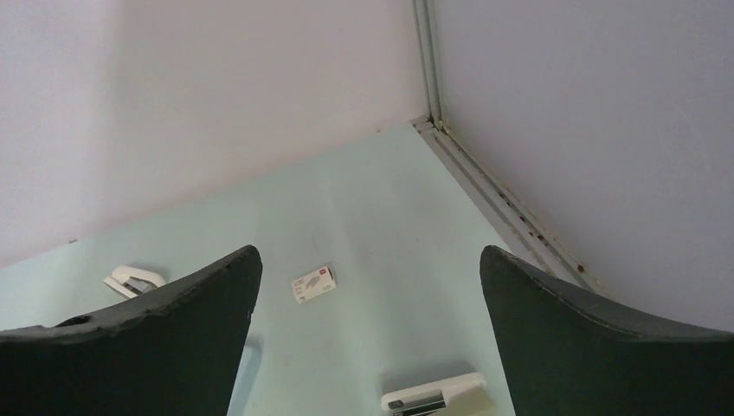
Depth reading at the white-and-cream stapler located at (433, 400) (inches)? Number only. 14.0
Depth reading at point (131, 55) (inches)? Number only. 23.4
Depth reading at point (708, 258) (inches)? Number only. 11.8
